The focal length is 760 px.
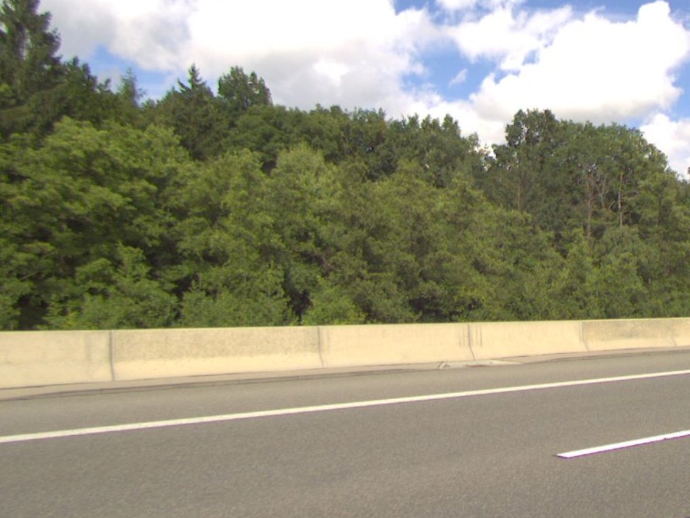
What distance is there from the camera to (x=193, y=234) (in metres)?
43.0

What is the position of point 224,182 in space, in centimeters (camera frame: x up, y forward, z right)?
(407, 4474, -650)

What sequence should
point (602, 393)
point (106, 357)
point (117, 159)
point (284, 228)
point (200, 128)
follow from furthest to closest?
point (200, 128) > point (284, 228) > point (117, 159) > point (106, 357) > point (602, 393)

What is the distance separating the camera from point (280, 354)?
13.6m

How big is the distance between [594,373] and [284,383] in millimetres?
5494

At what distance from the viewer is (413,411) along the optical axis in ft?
30.1

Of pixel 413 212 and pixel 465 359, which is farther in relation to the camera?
pixel 413 212

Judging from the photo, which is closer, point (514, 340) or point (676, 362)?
point (676, 362)

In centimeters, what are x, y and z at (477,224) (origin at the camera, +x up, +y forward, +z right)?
(249, 5558, 980)

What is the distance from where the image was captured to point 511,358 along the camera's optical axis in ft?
51.4

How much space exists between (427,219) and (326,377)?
29.3 meters

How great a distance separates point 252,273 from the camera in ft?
127

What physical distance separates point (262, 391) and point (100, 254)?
30659 millimetres

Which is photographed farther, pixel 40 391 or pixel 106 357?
pixel 106 357

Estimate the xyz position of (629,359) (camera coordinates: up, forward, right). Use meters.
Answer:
(-2.11, 15.87, 6.23)

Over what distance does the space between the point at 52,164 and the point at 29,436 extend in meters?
35.5

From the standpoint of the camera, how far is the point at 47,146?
1585 inches

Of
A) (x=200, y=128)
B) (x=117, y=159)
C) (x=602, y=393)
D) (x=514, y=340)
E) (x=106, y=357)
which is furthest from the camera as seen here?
(x=200, y=128)

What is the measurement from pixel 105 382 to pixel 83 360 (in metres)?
0.62

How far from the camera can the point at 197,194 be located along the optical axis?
4673 centimetres

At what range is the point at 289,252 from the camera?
4295 centimetres

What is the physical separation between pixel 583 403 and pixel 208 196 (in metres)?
36.8

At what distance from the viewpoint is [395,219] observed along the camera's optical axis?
42090 mm
